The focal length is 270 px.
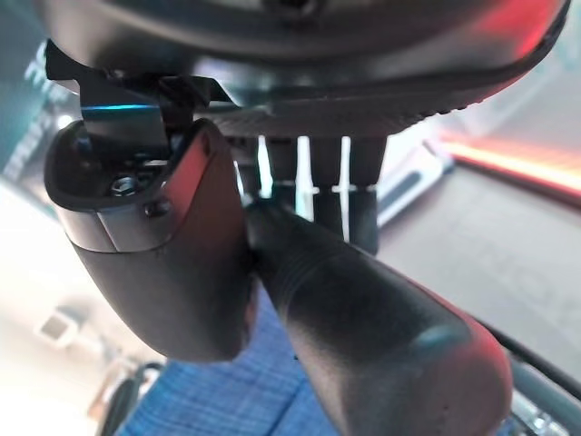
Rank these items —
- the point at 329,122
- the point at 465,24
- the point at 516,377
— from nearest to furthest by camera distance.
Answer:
the point at 465,24 → the point at 329,122 → the point at 516,377

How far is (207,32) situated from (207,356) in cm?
8.1

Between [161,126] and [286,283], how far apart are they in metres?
0.048

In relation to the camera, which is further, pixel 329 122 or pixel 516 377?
pixel 516 377

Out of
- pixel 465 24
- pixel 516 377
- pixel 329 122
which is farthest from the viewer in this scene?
pixel 516 377

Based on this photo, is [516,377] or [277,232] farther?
[516,377]

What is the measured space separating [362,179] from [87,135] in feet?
0.331

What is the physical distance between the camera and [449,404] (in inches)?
1.90

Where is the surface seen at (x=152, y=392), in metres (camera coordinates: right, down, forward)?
(-0.093, 0.113, 0.184)

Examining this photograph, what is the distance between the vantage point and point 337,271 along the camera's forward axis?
69 mm

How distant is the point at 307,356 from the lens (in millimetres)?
63

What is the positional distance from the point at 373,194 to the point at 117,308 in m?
0.108

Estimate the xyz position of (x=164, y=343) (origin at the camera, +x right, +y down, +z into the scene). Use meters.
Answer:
(-0.035, 0.033, 0.077)

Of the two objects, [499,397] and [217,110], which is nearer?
[499,397]

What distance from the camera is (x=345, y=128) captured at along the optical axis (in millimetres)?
78

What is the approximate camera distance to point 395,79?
0.174ft

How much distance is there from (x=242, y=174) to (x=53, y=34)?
86mm

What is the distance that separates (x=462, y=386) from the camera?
0.049 m

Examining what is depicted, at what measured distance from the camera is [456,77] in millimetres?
54

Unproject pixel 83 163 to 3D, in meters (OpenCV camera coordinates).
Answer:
(-0.045, -0.014, 0.060)

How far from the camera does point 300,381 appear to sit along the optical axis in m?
0.224

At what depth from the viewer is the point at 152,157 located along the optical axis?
0.061 meters
